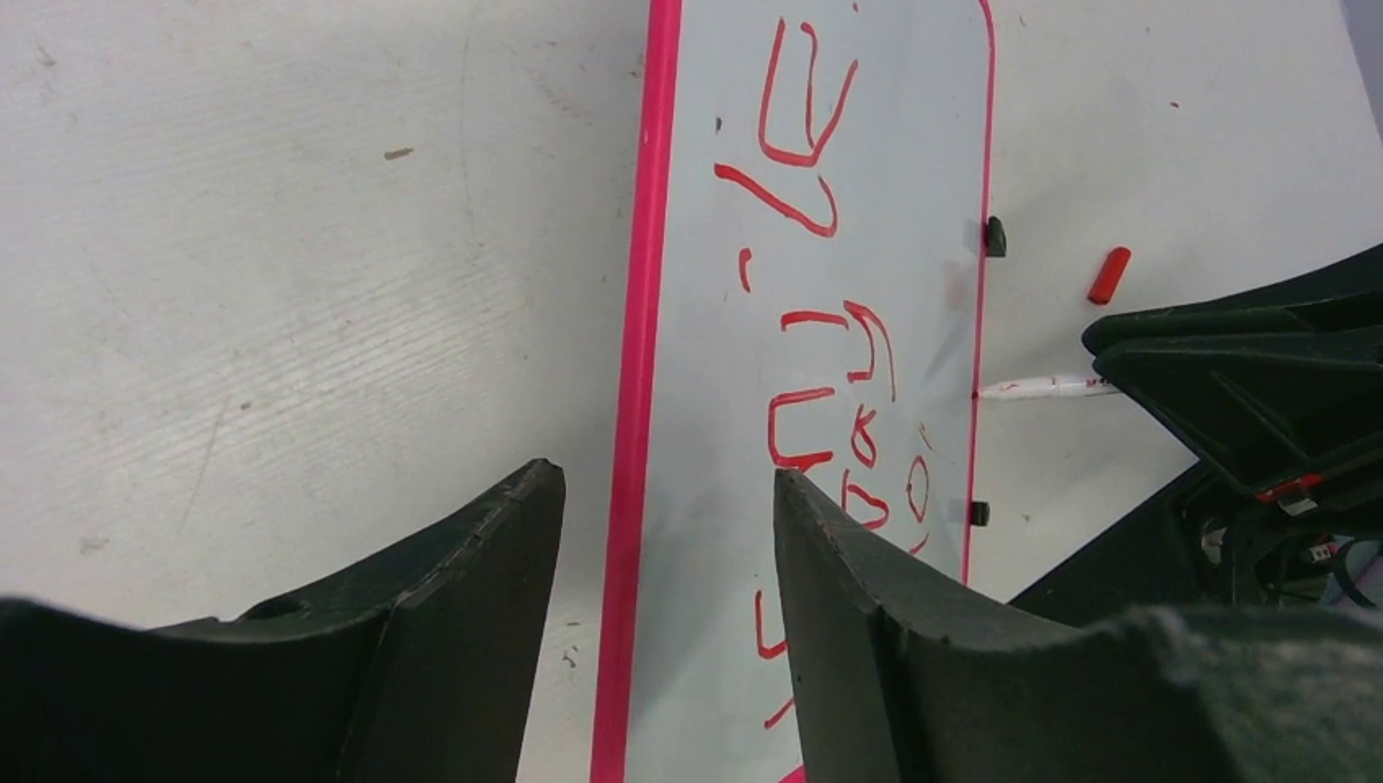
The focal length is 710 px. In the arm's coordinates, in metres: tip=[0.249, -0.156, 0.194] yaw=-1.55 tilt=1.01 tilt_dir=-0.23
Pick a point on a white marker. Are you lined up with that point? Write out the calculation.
White marker: at (1091, 387)
Spot straight below the gripper: (648, 478)
Error right in the picture ≈ 0.195 m
Error up in the picture ≈ 0.033 m
Picture right, in the arm's axes = (cos(yaw), sin(yaw)) = (cos(-1.55), sin(-1.55)) = (0.021, -1.000)
Picture up, in the arm's axes = (-sin(yaw), cos(yaw)) = (1.000, 0.021)
Move = error right × picture right + error up × picture up = 0.195 × (0.021, -1.000) + 0.033 × (1.000, 0.021) = (0.037, -0.194) m
Target = tip + move = (0.249, -0.156) + (0.037, -0.194) = (0.286, -0.350) m
Distance to move = √(0.037² + (-0.194)²) = 0.197 m
Lined up (within 0.02 m)? 0.197 ≥ 0.02, so no
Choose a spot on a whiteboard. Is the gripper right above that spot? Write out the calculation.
Whiteboard: at (809, 256)
Spot straight below the gripper: (648, 478)
Error right in the picture ≈ 0.062 m
Error up in the picture ≈ 0.067 m
Picture right, in the arm's axes = (cos(yaw), sin(yaw)) = (cos(-1.55), sin(-1.55)) = (0.021, -1.000)
Picture up, in the arm's axes = (-sin(yaw), cos(yaw)) = (1.000, 0.021)
Move = error right × picture right + error up × picture up = 0.062 × (0.021, -1.000) + 0.067 × (1.000, 0.021) = (0.068, -0.061) m
Target = tip + move = (0.249, -0.156) + (0.068, -0.061) = (0.317, -0.217) m
Distance to move = √(0.068² + (-0.061)²) = 0.091 m
Lined up (within 0.02 m)? 0.091 ≥ 0.02, so no
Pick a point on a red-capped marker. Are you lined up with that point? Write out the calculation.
Red-capped marker: at (1116, 261)
Spot straight below the gripper: (648, 478)
Error right in the picture ≈ 0.361 m
Error up in the picture ≈ 0.130 m
Picture right, in the arm's axes = (cos(yaw), sin(yaw)) = (cos(-1.55), sin(-1.55)) = (0.021, -1.000)
Picture up, in the arm's axes = (-sin(yaw), cos(yaw)) = (1.000, 0.021)
Move = error right × picture right + error up × picture up = 0.361 × (0.021, -1.000) + 0.130 × (1.000, 0.021) = (0.138, -0.358) m
Target = tip + move = (0.249, -0.156) + (0.138, -0.358) = (0.387, -0.514) m
Distance to move = √(0.138² + (-0.358)²) = 0.384 m
Lined up (within 0.02 m)? 0.384 ≥ 0.02, so no
